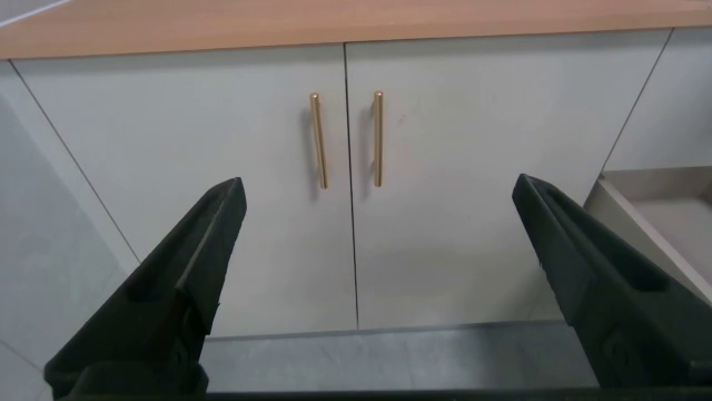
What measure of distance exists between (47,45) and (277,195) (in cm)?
31.9

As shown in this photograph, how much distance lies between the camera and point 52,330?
20.30 inches

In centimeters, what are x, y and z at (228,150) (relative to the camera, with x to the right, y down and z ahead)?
(-17.2, -7.4, 50.6)

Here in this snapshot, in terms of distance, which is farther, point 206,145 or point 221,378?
point 221,378

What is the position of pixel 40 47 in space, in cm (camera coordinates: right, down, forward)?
(-33.6, -16.9, 39.1)

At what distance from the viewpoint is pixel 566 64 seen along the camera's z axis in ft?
1.487

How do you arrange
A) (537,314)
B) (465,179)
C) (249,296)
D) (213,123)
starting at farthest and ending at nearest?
(537,314), (249,296), (465,179), (213,123)

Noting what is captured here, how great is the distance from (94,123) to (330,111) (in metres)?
0.303

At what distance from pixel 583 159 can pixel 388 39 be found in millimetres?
378

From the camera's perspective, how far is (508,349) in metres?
0.932

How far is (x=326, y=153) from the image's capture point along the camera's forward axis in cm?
52.4

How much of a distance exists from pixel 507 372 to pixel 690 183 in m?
0.571

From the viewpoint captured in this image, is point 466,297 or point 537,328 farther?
point 537,328

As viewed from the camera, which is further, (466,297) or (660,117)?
(466,297)

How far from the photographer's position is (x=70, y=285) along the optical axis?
21.52 inches

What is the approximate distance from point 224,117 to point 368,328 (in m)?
0.600

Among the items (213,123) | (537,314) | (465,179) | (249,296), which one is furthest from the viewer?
(537,314)

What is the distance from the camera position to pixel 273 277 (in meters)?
0.706

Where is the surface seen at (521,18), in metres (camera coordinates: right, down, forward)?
(0.189, -0.207, 0.401)

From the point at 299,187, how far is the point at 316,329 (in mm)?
430

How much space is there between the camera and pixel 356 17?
40.5 cm

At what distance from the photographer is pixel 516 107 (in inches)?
19.41

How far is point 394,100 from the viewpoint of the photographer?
1.554ft
